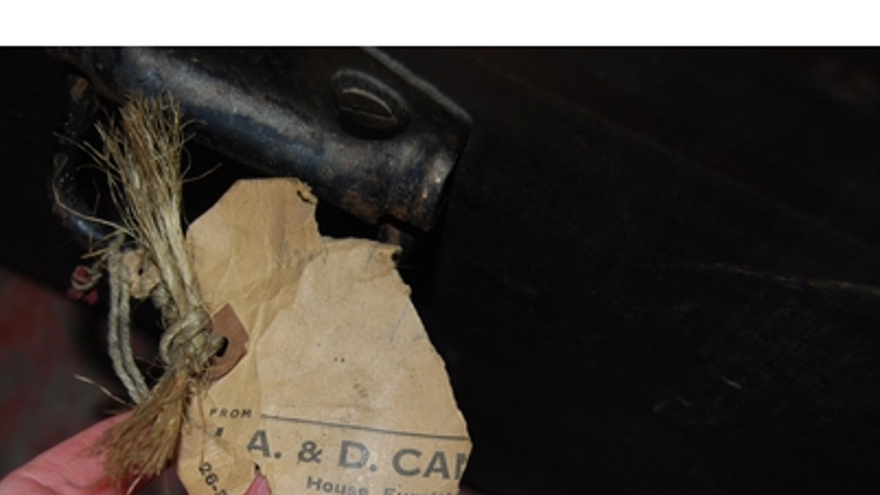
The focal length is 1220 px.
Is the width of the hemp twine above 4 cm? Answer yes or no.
No.
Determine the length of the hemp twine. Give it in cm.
~8.3 cm.
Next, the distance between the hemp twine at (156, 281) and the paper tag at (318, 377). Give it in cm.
~4.2 cm.
